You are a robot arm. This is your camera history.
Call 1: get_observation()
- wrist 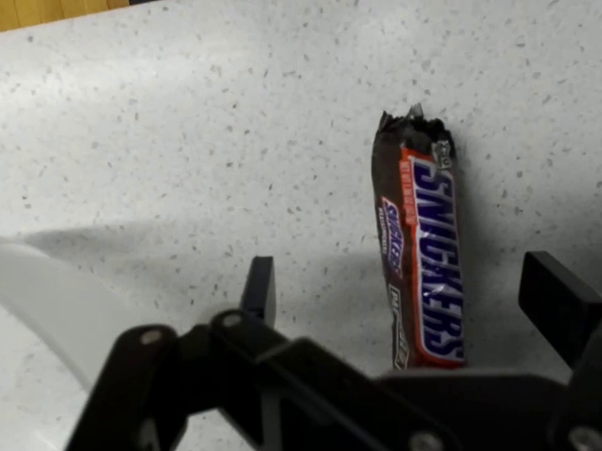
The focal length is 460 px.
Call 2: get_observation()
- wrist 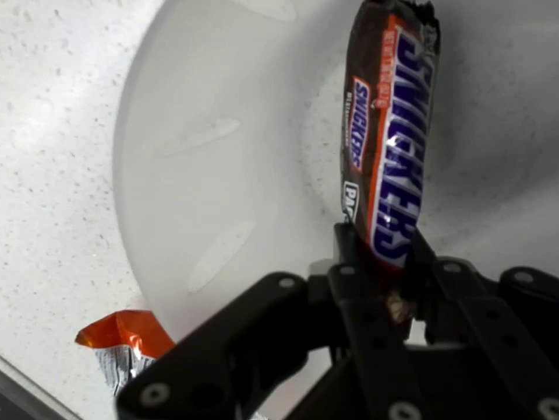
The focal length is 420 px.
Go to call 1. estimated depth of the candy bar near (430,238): 164 millimeters
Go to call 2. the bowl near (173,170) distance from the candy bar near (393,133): 77 millimeters
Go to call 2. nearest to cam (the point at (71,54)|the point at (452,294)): the point at (452,294)
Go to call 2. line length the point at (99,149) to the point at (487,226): 205 millimeters
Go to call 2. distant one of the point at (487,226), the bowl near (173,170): the point at (487,226)
